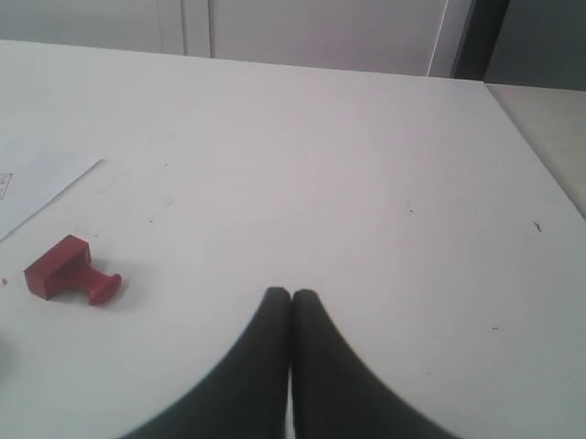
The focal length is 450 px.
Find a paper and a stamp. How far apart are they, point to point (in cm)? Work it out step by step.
Paper: at (37, 188), depth: about 42.6 cm
Stamp: at (69, 272), depth: about 32.5 cm
Difference across the image: about 10.0 cm
Depth difference = 42.6 - 32.5 = 10.1 cm
Total distance = sqrt(difference across the image^2 + depth difference^2) = sqrt(10.0^2 + 10.1^2) = 14.2 cm
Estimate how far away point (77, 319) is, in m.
0.31
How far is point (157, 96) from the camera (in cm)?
58.9
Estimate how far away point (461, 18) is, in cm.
72.1
